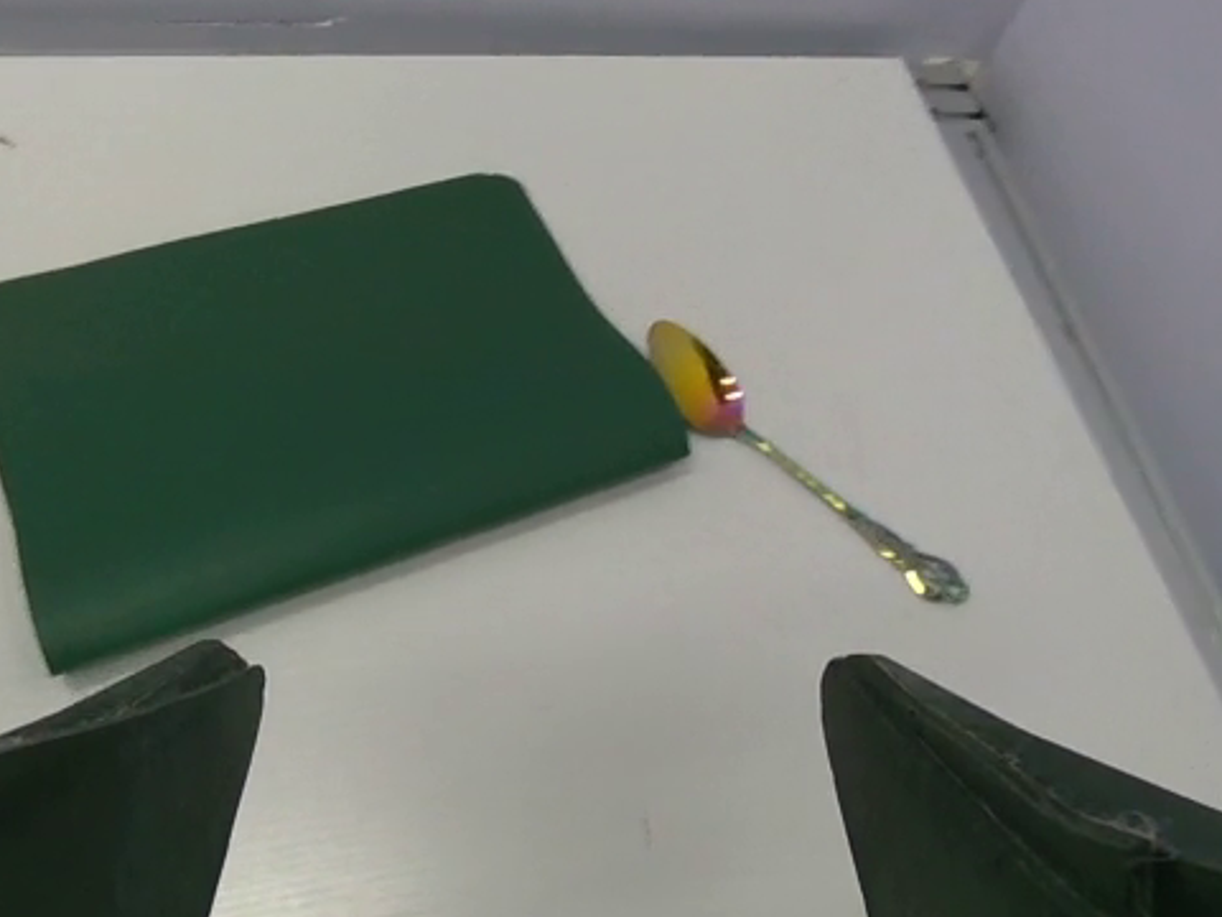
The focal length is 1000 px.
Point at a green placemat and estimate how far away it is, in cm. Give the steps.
Pixel: (238, 419)
Edge pixels: (4, 486), (584, 292)
Apparent size = √((584 - 4)² + (486 - 292)²) = 612 px
True size ≈ 29.6 cm
Depth = focal length × true size / apparent size = 1000 × 29.6 / 612 = 48.4 cm
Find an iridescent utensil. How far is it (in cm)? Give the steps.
Pixel: (706, 393)
Edge pixels: (646, 339), (938, 601)
Apparent size = √((938 - 646)² + (601 - 339)²) = 392 px
True size ≈ 19.3 cm
Depth = focal length × true size / apparent size = 1000 × 19.3 / 392 = 49.2 cm
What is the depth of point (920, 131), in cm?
65.6
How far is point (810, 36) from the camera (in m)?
0.687
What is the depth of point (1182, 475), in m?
0.579
